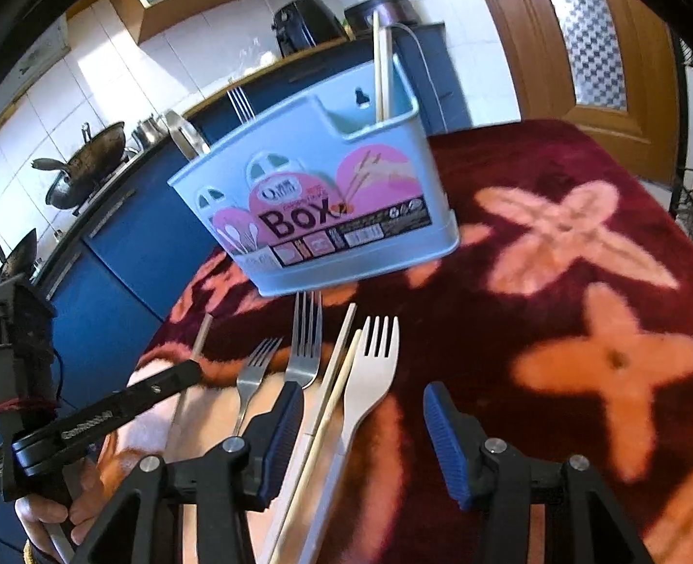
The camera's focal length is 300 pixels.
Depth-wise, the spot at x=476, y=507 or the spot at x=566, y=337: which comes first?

The spot at x=476, y=507

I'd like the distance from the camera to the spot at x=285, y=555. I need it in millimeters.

Around 97 millimeters

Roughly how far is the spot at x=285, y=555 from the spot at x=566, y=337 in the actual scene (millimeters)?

Around 178 millimeters

